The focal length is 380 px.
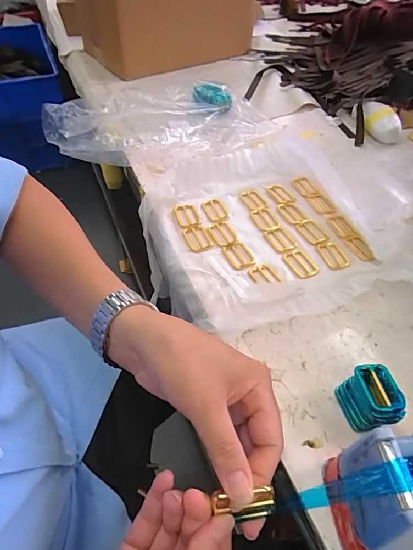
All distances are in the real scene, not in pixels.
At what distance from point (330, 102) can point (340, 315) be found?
0.553 m

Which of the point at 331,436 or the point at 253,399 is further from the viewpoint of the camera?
the point at 331,436

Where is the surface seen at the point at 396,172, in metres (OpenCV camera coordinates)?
(0.316, -0.170, 0.634)

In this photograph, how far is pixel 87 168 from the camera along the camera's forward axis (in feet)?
4.913

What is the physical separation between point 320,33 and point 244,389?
1.211m

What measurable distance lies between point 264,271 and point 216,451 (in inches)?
10.04

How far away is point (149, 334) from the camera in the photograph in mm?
283

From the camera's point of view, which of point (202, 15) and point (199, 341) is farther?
point (202, 15)

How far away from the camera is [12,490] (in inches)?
10.16

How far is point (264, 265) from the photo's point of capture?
0.480 meters

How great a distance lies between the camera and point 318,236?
0.517 m

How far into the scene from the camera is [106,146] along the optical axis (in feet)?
2.026

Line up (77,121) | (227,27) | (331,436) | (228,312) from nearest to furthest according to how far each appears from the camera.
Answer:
(331,436) → (228,312) → (77,121) → (227,27)

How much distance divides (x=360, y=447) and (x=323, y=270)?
0.817 feet

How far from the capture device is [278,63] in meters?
0.947

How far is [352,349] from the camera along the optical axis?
15.84 inches

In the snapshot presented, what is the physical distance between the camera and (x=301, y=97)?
827 millimetres

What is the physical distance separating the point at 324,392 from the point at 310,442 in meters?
0.053

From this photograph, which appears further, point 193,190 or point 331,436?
point 193,190

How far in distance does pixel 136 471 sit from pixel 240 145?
1.750ft

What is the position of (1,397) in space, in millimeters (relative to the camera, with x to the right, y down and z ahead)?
(-150, 90, 281)

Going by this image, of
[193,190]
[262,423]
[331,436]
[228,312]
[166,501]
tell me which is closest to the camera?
[166,501]

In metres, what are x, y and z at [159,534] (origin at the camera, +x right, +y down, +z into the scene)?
(-0.033, 0.184, 0.271)
